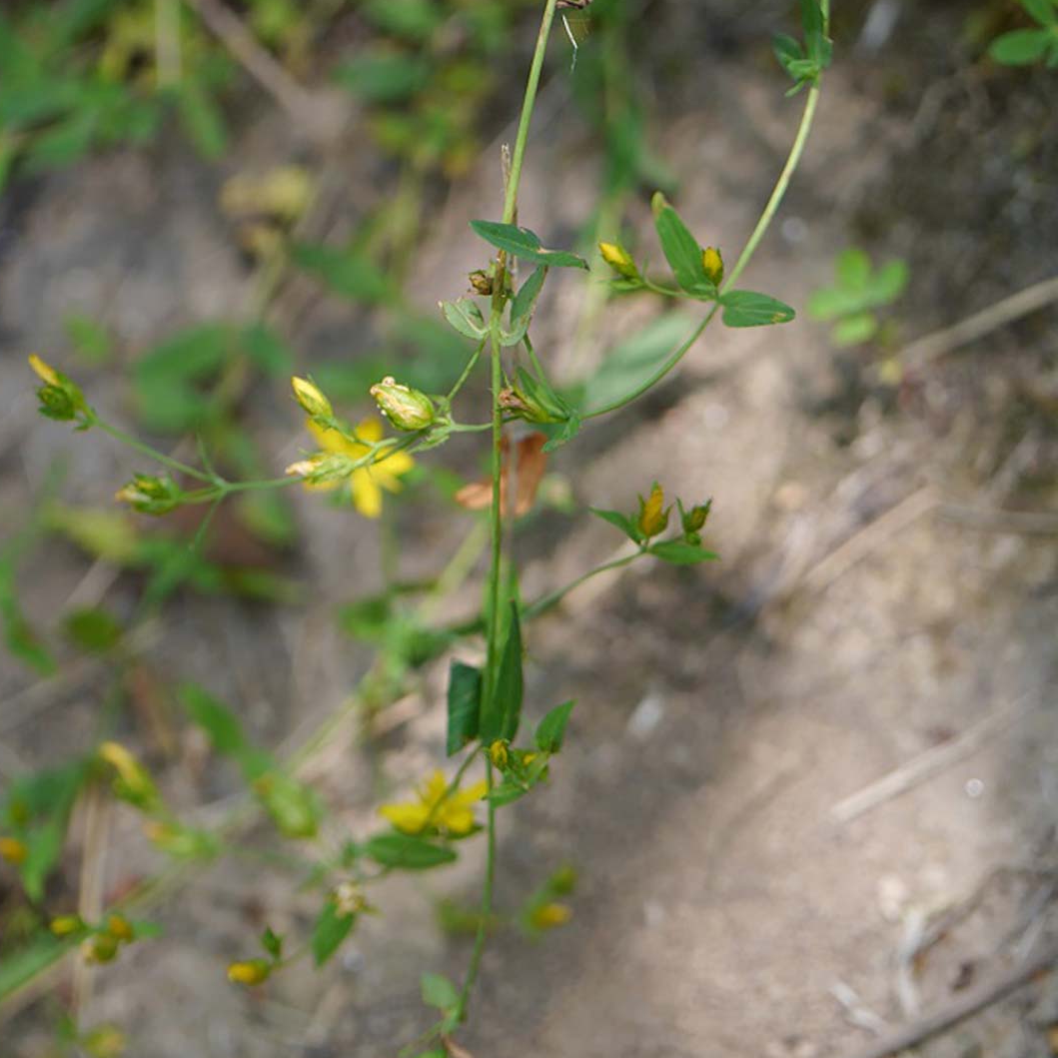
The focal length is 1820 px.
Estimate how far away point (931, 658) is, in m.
0.33
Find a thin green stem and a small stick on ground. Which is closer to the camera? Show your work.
Thin green stem: pixel (484, 902), depth: about 28.8 cm
Small stick on ground: pixel (927, 761), depth: about 32.5 cm
Compare the depths: 28.8 < 32.5
Answer: thin green stem
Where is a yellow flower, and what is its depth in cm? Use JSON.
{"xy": [436, 807], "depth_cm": 29.4}
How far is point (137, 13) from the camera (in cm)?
45.8
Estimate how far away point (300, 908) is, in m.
0.37
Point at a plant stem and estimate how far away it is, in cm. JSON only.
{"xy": [151, 451], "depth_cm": 28.4}
